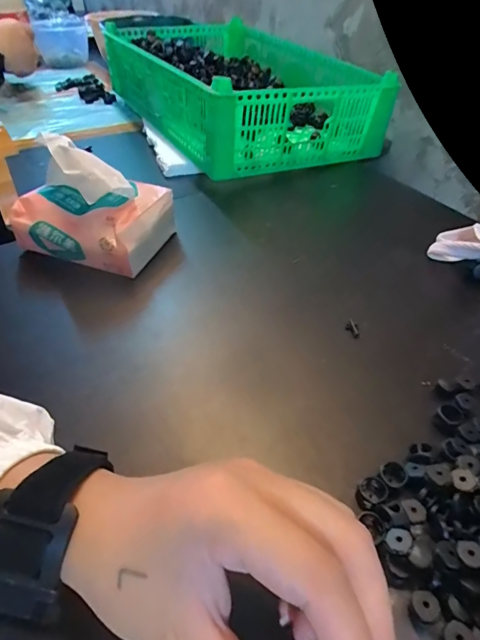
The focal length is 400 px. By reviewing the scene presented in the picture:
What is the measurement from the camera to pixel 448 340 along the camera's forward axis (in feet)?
1.116

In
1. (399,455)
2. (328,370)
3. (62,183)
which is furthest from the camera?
(62,183)

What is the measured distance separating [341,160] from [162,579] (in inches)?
23.32

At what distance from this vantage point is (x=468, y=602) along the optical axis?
193 millimetres

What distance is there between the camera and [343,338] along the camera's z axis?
33.5 centimetres

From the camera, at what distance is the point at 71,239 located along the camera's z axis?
1.231 ft

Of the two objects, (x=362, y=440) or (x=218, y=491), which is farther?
(x=362, y=440)

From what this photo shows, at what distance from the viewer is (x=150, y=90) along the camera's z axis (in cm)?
63.0

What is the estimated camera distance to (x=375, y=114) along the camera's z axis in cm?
56.6

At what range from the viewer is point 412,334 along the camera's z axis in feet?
1.127

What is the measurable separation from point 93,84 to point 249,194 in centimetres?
57.6

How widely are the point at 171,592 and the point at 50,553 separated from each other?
56mm

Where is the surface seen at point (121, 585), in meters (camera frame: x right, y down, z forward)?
(-0.043, 0.096, 0.145)

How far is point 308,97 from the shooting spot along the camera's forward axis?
50.2 cm

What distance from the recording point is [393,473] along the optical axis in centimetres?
24.8

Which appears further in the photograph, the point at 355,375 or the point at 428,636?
the point at 355,375

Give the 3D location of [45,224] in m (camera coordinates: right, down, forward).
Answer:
(-0.184, -0.090, 0.377)

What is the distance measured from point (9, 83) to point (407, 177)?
0.808 meters

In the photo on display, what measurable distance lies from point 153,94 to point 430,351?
56.2 cm

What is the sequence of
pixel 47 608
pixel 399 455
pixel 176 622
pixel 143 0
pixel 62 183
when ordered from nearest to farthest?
pixel 176 622, pixel 47 608, pixel 399 455, pixel 62 183, pixel 143 0

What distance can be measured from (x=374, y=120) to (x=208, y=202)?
0.276 meters

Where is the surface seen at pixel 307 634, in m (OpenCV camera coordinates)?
(0.025, 0.115, 0.146)

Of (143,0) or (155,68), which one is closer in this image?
(155,68)
